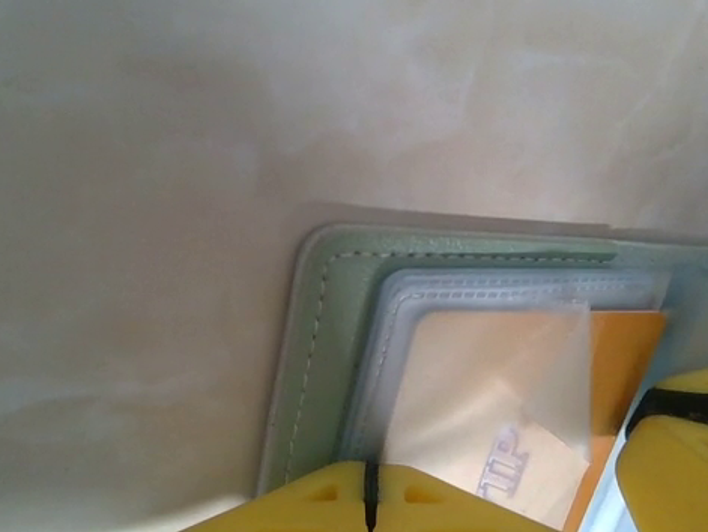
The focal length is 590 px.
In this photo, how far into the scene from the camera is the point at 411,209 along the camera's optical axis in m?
0.08

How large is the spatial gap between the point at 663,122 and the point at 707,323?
48 mm

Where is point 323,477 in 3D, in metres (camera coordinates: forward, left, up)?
(0.083, 0.004, -0.030)

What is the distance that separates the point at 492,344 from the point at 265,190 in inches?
1.78

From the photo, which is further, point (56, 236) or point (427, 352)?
point (427, 352)

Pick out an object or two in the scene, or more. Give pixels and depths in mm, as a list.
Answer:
- orange credit card [626,364]: 112 mm

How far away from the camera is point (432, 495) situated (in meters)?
0.08

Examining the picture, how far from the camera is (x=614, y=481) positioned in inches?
5.22

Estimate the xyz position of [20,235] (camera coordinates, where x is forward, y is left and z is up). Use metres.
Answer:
(0.062, 0.035, 0.003)

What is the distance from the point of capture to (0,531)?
0.08 metres

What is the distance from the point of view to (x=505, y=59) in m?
0.08

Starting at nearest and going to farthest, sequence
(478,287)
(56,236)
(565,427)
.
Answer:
1. (56,236)
2. (478,287)
3. (565,427)

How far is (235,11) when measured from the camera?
2.42 inches

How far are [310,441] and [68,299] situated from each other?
41mm

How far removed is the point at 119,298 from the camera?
7.0 centimetres

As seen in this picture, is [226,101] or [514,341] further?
[514,341]

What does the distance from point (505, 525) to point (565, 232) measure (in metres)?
0.05

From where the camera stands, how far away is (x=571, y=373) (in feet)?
0.35
